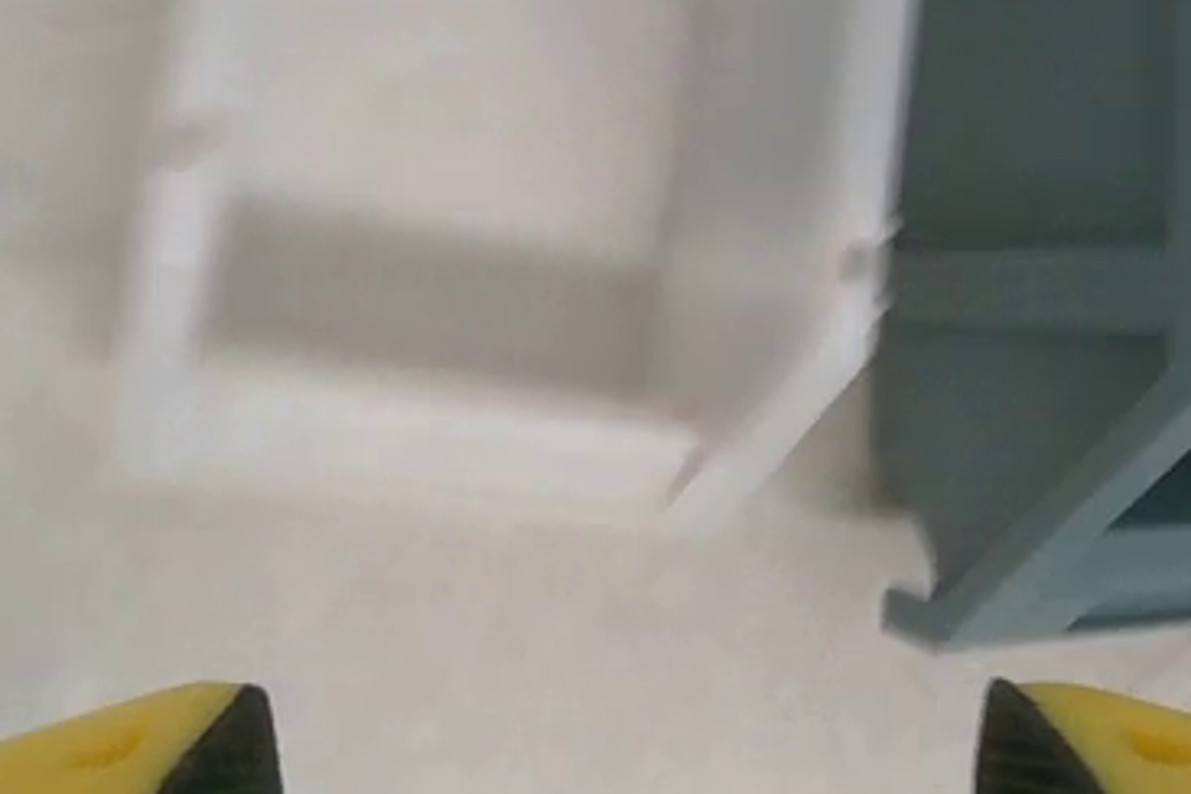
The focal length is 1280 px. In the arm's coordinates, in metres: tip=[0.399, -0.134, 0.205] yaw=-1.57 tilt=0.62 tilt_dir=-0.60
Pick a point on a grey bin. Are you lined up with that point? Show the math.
Grey bin: pixel (1081, 37)
Where the gripper would land, going straight down: (288, 478)
Offset right in the image ~ 0.132 m
Offset up in the image ~ 0.085 m
Image right, in the arm's axes = (cos(yaw), sin(yaw)) = (cos(-1.57), sin(-1.57)) = (0.001, -1.000)
Image up, in the arm's axes = (-sin(yaw), cos(yaw)) = (1.000, 0.001)
Move = offset right * image right + offset up * image up = 0.132 * (0.001, -1.000) + 0.085 * (1.000, 0.001) = (0.085, -0.132) m
New position = tip + move = (0.399, -0.134) + (0.085, -0.132) = (0.484, -0.266) m
Distance to move = sqrt(0.085**2 + (-0.132)**2) = 0.157 m
Lined up (within 0.02 m)? 0.157 >= 0.02, so no
